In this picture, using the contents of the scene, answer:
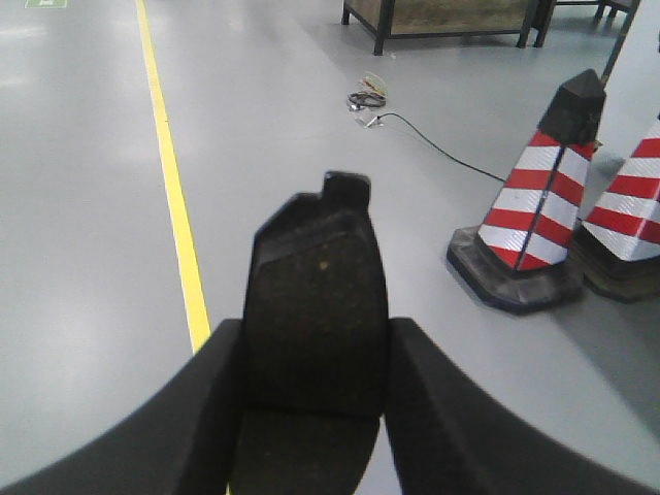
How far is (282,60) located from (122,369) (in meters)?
2.292

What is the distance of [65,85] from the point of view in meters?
2.617

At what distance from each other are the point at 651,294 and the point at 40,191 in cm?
212.2

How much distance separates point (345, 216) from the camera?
0.121m

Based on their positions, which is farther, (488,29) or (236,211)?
(488,29)

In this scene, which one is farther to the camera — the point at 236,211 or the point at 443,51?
the point at 443,51

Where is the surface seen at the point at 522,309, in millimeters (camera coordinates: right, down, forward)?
(619, 251, 1531)

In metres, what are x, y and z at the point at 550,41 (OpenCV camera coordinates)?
(1.728, -1.362, 3.767)

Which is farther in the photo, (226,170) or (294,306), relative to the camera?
(226,170)

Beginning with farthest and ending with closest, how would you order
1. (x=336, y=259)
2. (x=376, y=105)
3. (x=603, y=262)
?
(x=376, y=105) → (x=603, y=262) → (x=336, y=259)

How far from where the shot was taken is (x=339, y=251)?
118mm

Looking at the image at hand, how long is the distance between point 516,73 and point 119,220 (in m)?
2.570

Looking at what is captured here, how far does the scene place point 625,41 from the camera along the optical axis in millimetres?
2054

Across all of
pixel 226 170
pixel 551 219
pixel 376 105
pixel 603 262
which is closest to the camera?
pixel 551 219

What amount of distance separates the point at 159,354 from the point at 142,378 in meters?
0.080

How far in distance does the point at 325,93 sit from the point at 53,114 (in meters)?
1.338

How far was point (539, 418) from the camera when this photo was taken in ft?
4.168

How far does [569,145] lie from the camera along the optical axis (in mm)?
1352

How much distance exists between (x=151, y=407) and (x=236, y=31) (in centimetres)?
366.6

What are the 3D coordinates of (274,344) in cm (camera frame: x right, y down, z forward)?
(-1.0, 2.8, 12.0)

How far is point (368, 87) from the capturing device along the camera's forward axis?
2.739 meters

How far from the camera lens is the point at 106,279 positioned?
5.051 feet

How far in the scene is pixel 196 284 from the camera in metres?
1.551
